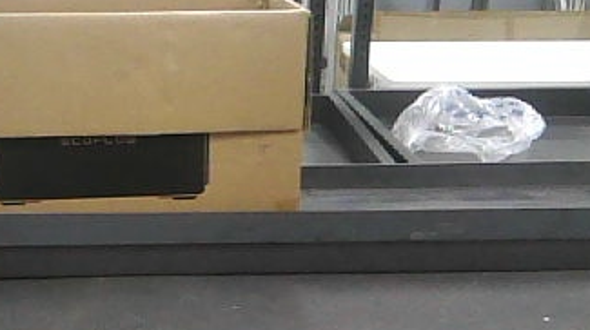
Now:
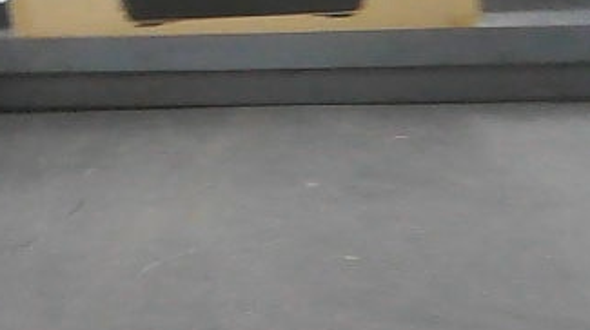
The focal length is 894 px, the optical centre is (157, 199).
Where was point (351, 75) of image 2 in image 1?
[192, 250]
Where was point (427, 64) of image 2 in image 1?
[257, 241]
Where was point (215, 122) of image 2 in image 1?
[71, 292]
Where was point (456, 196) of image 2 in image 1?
out of view
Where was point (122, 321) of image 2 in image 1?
out of view
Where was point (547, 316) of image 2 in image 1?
out of view
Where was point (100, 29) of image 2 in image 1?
out of view
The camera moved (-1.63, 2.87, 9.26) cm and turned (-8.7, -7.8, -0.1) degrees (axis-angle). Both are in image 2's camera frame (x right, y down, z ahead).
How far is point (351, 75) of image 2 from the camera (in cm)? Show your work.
Same point in image 1: (192, 250)
Lens distortion: small
Corrected for the turn = (192, 250) rotated by (8.7, 7.8, 0.1) degrees = (316, 114)
Shift in y = 114 - 75 = 39 px
Pixels from centre = 114 - 199 = -85 px
Depth = (focal length * move down - pixels from centre * move ahead) / shift = (894 * 2.87 - (-85) * 9.26) / 39 = (2565.78 - (-787.1)) / 39 = 3352.88 / 39 = 86.0 cm
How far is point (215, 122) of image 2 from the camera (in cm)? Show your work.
Same point in image 1: (71, 292)
Lens distortion: small
Corrected for the turn = (71, 292) rotated by (8.7, 7.8, 0.1) degrees = (193, 156)
Shift in y = 156 - 122 = 34 px
Pixels from centre = 156 - 199 = -43 px
Depth = (focal length * move down - pixels from centre * move ahead) / shift = (894 * 2.87 - (-43) * 9.26) / 34 = (2565.78 - (-398.18)) / 34 = 2963.96 / 34 = 87.2 cm
